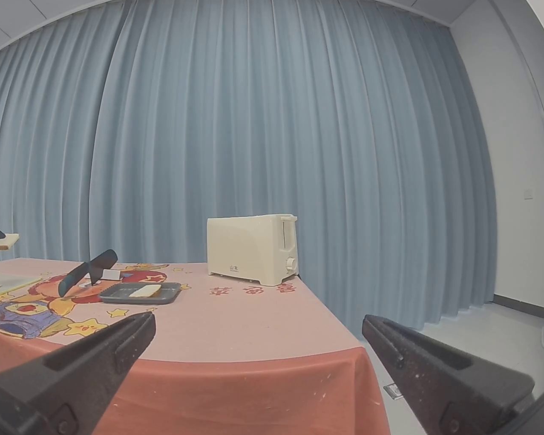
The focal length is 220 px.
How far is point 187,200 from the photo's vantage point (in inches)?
48.35

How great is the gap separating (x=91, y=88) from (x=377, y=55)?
2139 millimetres

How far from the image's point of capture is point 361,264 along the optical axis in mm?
1370

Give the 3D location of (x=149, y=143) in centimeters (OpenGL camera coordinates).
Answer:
(-74.4, 45.0, -120.0)

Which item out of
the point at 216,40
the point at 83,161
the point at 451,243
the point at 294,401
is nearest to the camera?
the point at 294,401

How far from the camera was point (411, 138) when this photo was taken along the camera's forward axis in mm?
1403

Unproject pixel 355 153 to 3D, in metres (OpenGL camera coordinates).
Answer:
(0.549, 0.410, -1.368)

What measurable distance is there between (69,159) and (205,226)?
107.7 centimetres

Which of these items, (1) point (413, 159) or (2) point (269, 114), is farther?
(1) point (413, 159)

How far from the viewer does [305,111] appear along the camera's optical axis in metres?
1.325

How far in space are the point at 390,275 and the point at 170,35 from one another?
7.555ft

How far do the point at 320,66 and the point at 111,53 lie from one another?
5.124ft

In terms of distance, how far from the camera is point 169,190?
122.3 centimetres

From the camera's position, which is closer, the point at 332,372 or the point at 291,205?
the point at 332,372

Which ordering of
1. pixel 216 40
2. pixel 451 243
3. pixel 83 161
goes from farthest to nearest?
pixel 451 243 > pixel 216 40 > pixel 83 161

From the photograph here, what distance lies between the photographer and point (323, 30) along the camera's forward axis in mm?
1336

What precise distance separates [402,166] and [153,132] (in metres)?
1.649

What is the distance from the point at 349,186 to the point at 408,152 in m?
0.554

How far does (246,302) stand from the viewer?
1.292 ft

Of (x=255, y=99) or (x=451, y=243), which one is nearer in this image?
(x=255, y=99)

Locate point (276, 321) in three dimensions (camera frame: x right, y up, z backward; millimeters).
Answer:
(8, -156, -315)

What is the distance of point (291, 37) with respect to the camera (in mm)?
1315

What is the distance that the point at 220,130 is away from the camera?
1252 millimetres
